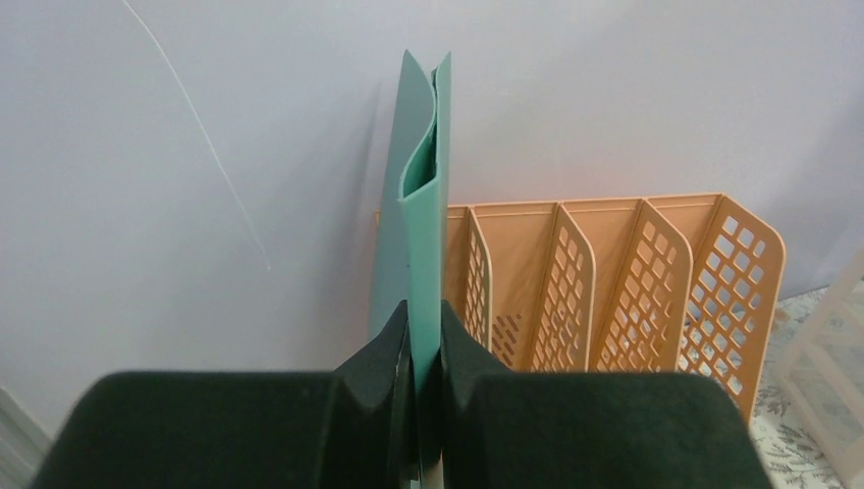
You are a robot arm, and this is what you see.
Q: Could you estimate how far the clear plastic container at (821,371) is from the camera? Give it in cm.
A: The camera sees the clear plastic container at (821,371) at a depth of 49.4 cm.
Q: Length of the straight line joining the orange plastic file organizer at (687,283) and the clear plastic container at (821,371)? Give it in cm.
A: A straight line from the orange plastic file organizer at (687,283) to the clear plastic container at (821,371) would be 30.8 cm long.
